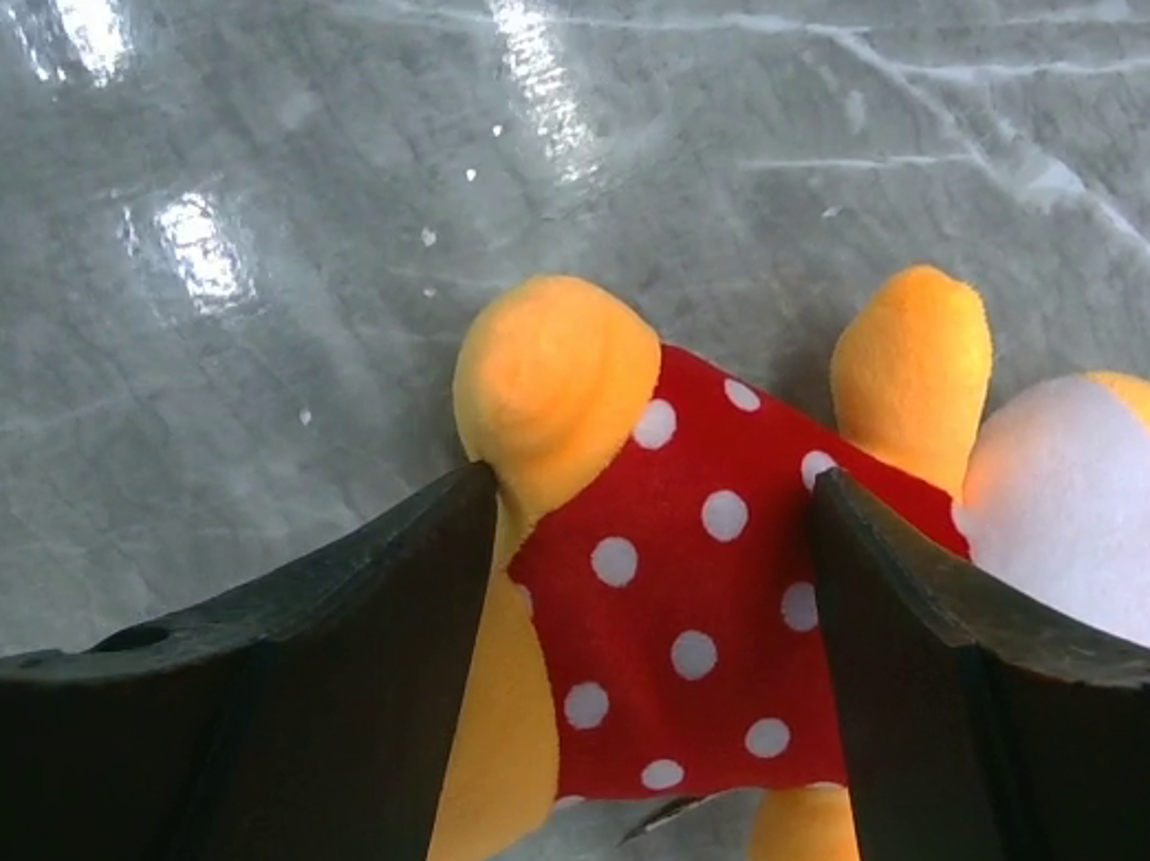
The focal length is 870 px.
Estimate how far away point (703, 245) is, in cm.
19.2
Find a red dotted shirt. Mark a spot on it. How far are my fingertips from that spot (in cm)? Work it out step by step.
Where the fingertips would meet: at (646, 486), depth ≈ 14.9 cm
Red dotted shirt: at (668, 582), depth ≈ 14.7 cm
Forward = object depth − fingertip depth = 14.7 − 14.9 = -0.2 cm
Right of the fingertips ≈ 0.4 cm
Down from the fingertips ≈ 1.6 cm
Total distance = √(forward² + right² + down²) = √((-0.2)² + 0.4² + 1.6²) = 1.7 cm
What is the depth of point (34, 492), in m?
0.166
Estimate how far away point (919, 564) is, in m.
0.097
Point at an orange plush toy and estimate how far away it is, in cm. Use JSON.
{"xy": [648, 652], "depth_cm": 14.7}
